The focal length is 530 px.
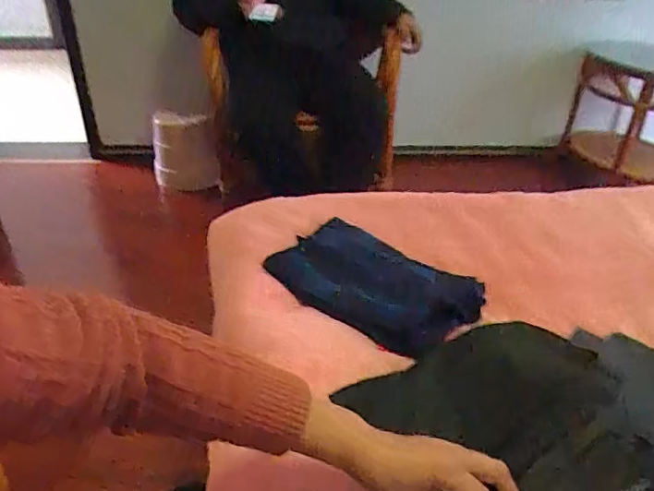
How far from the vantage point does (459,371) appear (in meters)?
0.614

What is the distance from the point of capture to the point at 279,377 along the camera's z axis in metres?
0.437

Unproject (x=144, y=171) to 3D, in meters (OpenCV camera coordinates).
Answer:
(-0.693, -0.282, 2.014)

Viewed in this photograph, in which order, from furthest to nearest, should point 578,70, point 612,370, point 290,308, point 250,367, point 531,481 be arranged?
point 578,70, point 290,308, point 612,370, point 531,481, point 250,367

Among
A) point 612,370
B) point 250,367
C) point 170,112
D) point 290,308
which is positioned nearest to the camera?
point 250,367

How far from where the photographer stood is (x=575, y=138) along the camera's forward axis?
2311mm

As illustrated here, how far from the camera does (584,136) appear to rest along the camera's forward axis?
2258 millimetres

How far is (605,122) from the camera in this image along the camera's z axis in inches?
84.34

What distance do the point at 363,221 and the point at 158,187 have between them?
1293 mm

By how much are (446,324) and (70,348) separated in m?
0.484

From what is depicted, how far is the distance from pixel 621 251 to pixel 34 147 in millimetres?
2103

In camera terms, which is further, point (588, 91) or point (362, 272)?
point (588, 91)

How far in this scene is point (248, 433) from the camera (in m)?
0.419

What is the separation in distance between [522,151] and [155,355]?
2294 mm

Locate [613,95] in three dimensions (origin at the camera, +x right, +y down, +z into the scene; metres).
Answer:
(1.060, -0.555, 1.959)

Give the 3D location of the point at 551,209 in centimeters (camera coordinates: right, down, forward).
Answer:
(35.9, -5.7, 85.0)

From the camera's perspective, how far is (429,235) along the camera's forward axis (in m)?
0.966

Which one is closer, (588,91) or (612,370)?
(612,370)

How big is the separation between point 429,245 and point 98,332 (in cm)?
71.4

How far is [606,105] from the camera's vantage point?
6.768 ft

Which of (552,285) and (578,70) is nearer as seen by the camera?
(552,285)

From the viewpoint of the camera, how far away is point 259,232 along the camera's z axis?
83.8 centimetres

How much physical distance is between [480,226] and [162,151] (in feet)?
4.528
